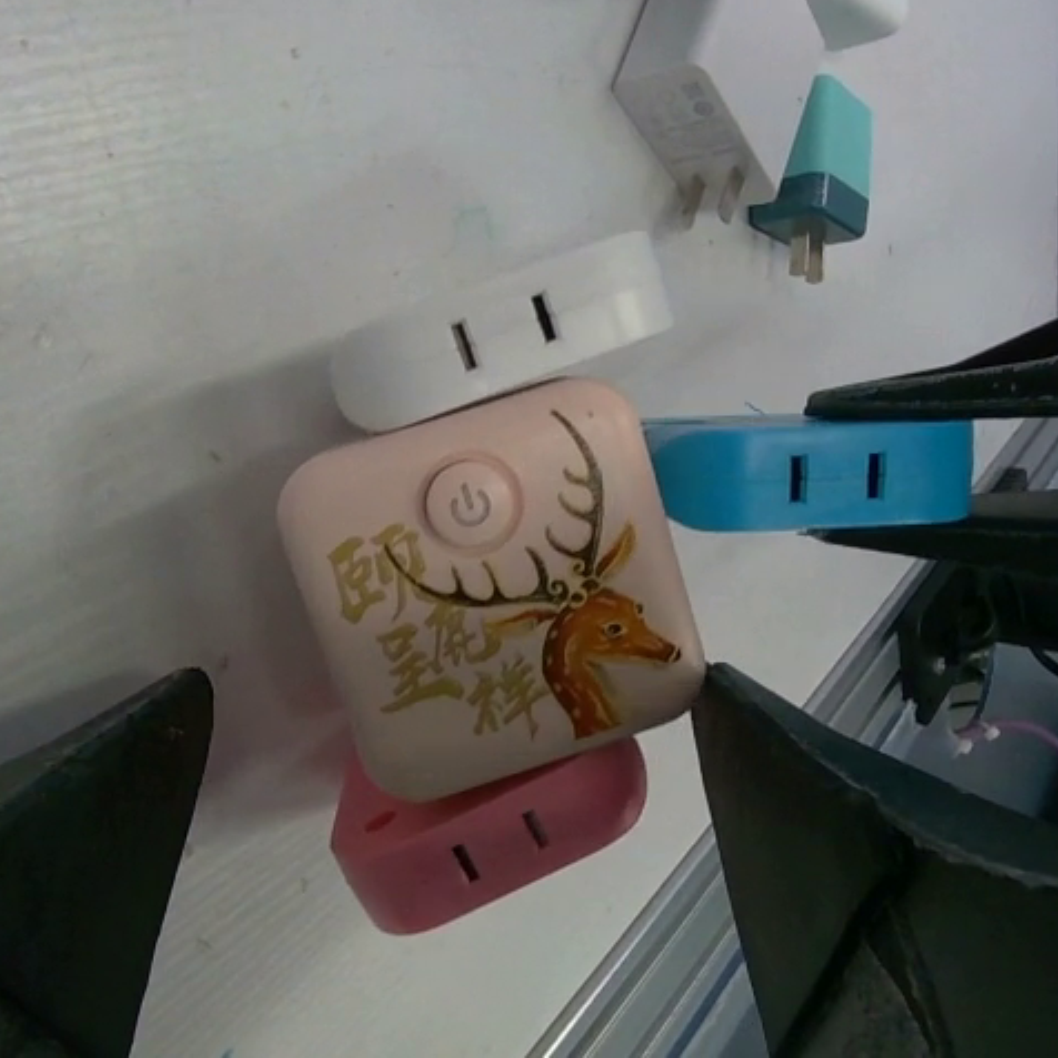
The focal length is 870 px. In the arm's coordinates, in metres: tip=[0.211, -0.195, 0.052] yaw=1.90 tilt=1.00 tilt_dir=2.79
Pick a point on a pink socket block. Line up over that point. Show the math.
Pink socket block: pixel (421, 863)
Going straight down, the gripper lands at: (453, 674)
Error right in the image ≈ -0.014 m
Error up in the image ≈ -0.026 m
Image right, in the arm's axes = (cos(yaw), sin(yaw)) = (cos(1.90), sin(1.90)) = (-0.323, 0.946)
Image up, in the arm's axes = (-sin(yaw), cos(yaw)) = (-0.946, -0.323)
Move = error right × image right + error up × image up = -0.014 × (-0.323, 0.946) + (-0.026) × (-0.946, -0.323) = (0.029, -0.005) m
Target = tip + move = (0.211, -0.195) + (0.029, -0.005) = (0.240, -0.200) m
Distance to move = √(0.029² + (-0.005)²) = 0.029 m
Lined up before moving (within 0.02 m)? 0.029 ≥ 0.02, so no
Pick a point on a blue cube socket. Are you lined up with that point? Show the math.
Blue cube socket: pixel (732, 474)
Going straight down, the gripper lands at: (453, 674)
Error right in the image ≈ 0.024 m
Error up in the image ≈ 0.035 m
Image right, in the arm's axes = (cos(yaw), sin(yaw)) = (cos(1.90), sin(1.90)) = (-0.323, 0.946)
Image up, in the arm's axes = (-sin(yaw), cos(yaw)) = (-0.946, -0.323)
Move = error right × image right + error up × image up = 0.024 × (-0.323, 0.946) + 0.035 × (-0.946, -0.323) = (-0.041, 0.011) m
Target = tip + move = (0.211, -0.195) + (-0.041, 0.011) = (0.170, -0.184) m
Distance to move = √((-0.041)² + 0.011²) = 0.042 m
Lined up (within 0.02 m)? 0.042 ≥ 0.02, so no
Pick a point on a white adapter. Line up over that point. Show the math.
White adapter: pixel (465, 347)
Going straight down, the gripper lands at: (453, 674)
Error right in the image ≈ -0.009 m
Error up in the image ≈ 0.054 m
Image right, in the arm's axes = (cos(yaw), sin(yaw)) = (cos(1.90), sin(1.90)) = (-0.323, 0.946)
Image up, in the arm's axes = (-sin(yaw), cos(yaw)) = (-0.946, -0.323)
Move = error right × image right + error up × image up = -0.009 × (-0.323, 0.946) + 0.054 × (-0.946, -0.323) = (-0.048, -0.026) m
Target = tip + move = (0.211, -0.195) + (-0.048, -0.026) = (0.163, -0.221) m
Distance to move = √((-0.048)² + (-0.026)²) = 0.055 m
Lined up before moving (within 0.02 m)? 0.055 ≥ 0.02, so no
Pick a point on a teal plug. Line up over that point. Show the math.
Teal plug: pixel (821, 207)
Going straight down, the gripper lands at: (453, 674)
Error right in the image ≈ 0.180 m
Error up in the image ≈ 0.111 m
Image right, in the arm's axes = (cos(yaw), sin(yaw)) = (cos(1.90), sin(1.90)) = (-0.323, 0.946)
Image up, in the arm's axes = (-sin(yaw), cos(yaw)) = (-0.946, -0.323)
Move = error right × image right + error up × image up = 0.180 × (-0.323, 0.946) + 0.111 × (-0.946, -0.323) = (-0.163, 0.134) m
Target = tip + move = (0.211, -0.195) + (-0.163, 0.134) = (0.048, -0.061) m
Distance to move = √((-0.163)² + 0.134²) = 0.211 m
Lined up before moving (within 0.02 m)? 0.211 ≥ 0.02, so no
